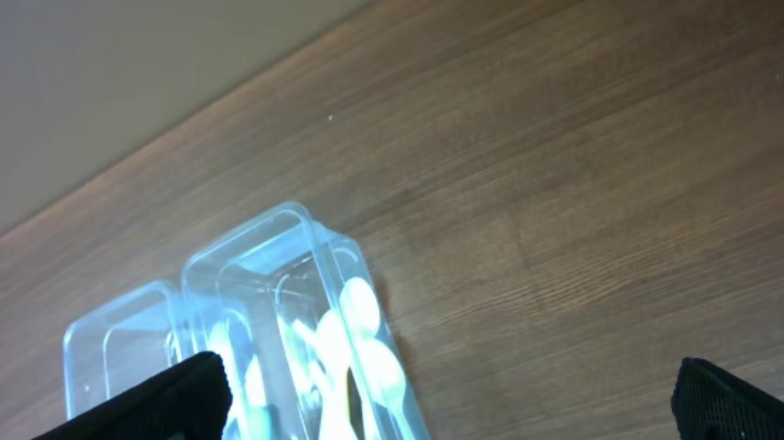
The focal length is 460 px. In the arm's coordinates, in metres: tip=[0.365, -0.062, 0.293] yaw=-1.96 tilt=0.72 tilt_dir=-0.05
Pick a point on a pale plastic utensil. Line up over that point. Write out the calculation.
Pale plastic utensil: at (387, 381)
Spot straight below the gripper: (554, 336)
Offset right in the image ≈ -0.148 m
Offset up in the image ≈ -0.040 m
Image right, in the arm's axes = (cos(yaw), sin(yaw)) = (cos(-1.96), sin(-1.96)) = (-0.379, -0.925)
Image up, in the arm's axes = (-sin(yaw), cos(yaw)) = (0.925, -0.379)
Move = offset right · image right + offset up · image up = -0.148 · (-0.379, -0.925) + (-0.040) · (0.925, -0.379) = (0.019, 0.152) m
Goal = tip + move = (0.365, -0.062) + (0.019, 0.152) = (0.384, 0.090) m
Length of the move = √(0.019² + 0.152²) = 0.153 m
Already lined up (within 0.02 m)? 0.153 ≥ 0.02, so no
